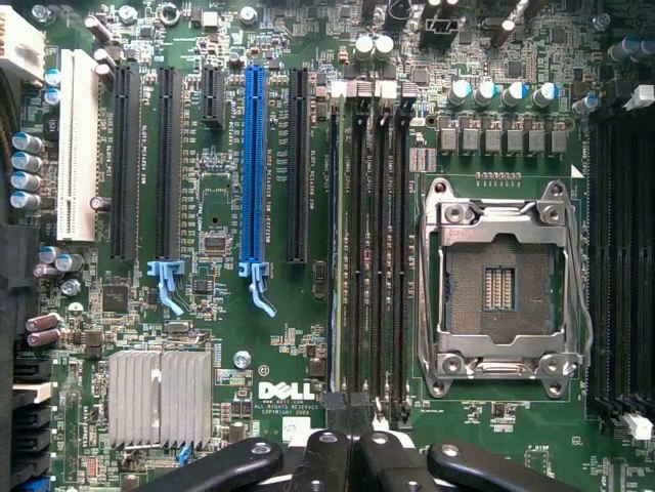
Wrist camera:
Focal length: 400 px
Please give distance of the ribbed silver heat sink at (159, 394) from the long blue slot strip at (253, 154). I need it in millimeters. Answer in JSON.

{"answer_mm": 119}

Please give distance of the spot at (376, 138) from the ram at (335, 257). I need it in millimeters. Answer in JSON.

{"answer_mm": 59}

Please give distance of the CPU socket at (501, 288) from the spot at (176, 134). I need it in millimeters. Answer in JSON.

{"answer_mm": 171}

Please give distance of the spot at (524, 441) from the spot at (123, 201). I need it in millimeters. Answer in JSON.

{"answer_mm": 221}

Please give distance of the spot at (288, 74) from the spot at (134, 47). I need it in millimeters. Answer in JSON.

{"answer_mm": 76}

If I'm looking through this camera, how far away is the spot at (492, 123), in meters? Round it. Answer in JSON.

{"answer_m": 0.19}

